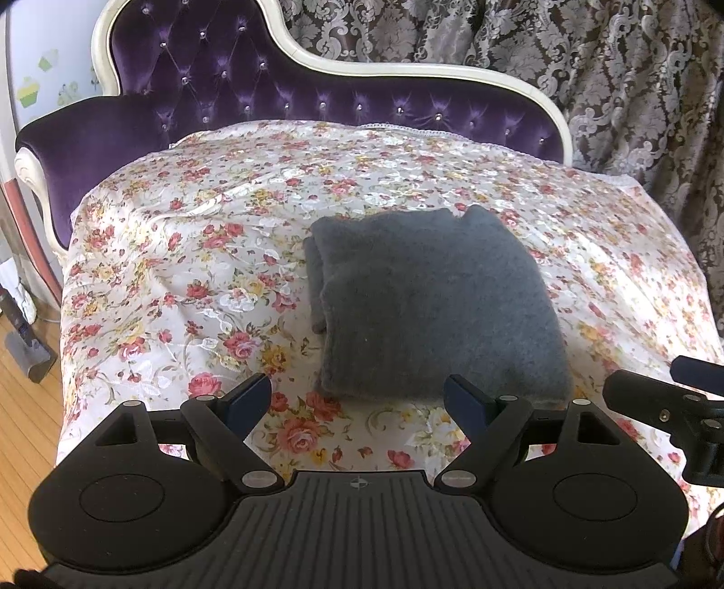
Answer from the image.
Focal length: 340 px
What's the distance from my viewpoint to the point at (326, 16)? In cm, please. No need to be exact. Around 58 centimetres.
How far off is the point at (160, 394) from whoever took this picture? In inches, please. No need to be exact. Estimated at 7 inches.
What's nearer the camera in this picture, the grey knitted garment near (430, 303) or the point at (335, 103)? The nearer one is the grey knitted garment near (430, 303).
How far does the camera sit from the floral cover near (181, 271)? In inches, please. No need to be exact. Somewhere near 11 inches.
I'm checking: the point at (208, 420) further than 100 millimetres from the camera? no
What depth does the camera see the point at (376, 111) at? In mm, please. 704 millimetres.
